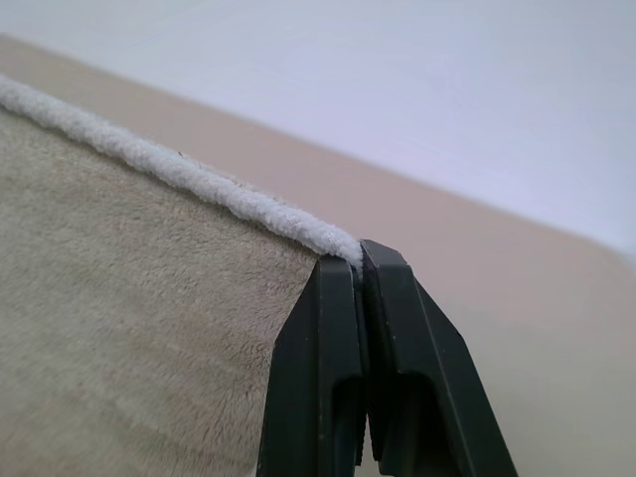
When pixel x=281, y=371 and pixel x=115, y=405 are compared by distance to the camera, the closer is pixel x=281, y=371.
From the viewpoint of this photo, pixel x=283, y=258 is 3.9 in away.
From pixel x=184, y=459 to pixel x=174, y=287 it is 1.7 in.
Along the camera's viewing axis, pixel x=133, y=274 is 4.2 in out.
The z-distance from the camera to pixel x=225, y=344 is 4.0 in.
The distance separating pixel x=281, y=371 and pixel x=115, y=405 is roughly 2.7 in.
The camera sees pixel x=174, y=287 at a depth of 4.1 in.
